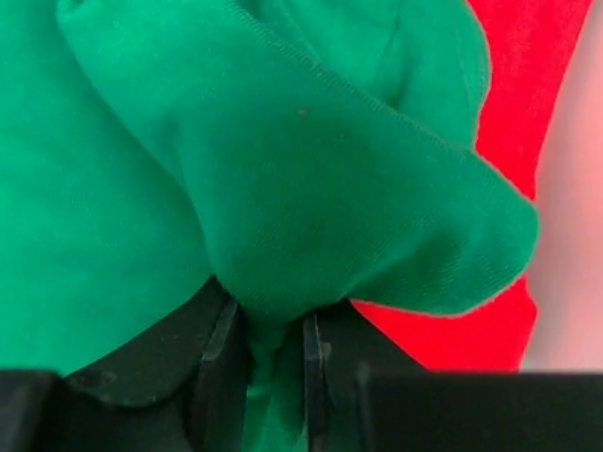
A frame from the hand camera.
(1) depth check: the surface at [414, 419] vs the surface at [337, 315], which is farther
Solution: surface at [337, 315]
(2) Tell me how far into the scene the surface at [555, 251] sits, measured from the camera. Measure in cm. Digits only.
Solution: 25
(3) Can you tell how far the surface at [194, 344] is from the camera in cm? Digits only.
Solution: 9
(4) How far away from the viewer does the surface at [529, 142] sit in cm? Digits only.
Solution: 23
(5) What's the depth to the surface at [548, 411] in cm? Digits only.
Solution: 3
(6) Can you tell if the surface at [504, 85] is more than 44 cm away from the camera? Write 1 for yes and 0 for no.
Solution: 0
(7) Based on this photo, what's the distance between the surface at [548, 411] and the surface at [337, 315] in cm? Digits only.
Solution: 7
(8) I'd like to know the distance between the surface at [194, 344] and the surface at [504, 85]. Measure in cm. Digits only.
Solution: 18
